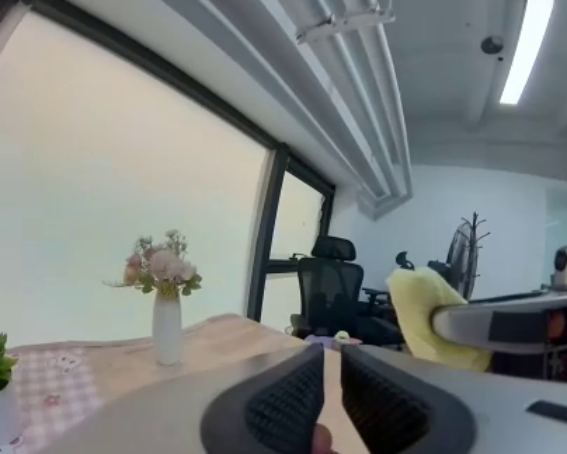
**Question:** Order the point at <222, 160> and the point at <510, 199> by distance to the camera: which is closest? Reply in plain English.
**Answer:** Of the point at <222, 160> and the point at <510, 199>, nearest the camera position is the point at <222, 160>.

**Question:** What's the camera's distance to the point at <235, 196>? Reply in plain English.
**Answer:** The depth of the point at <235, 196> is 1.35 m.

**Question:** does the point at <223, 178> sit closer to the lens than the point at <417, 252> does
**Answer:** Yes

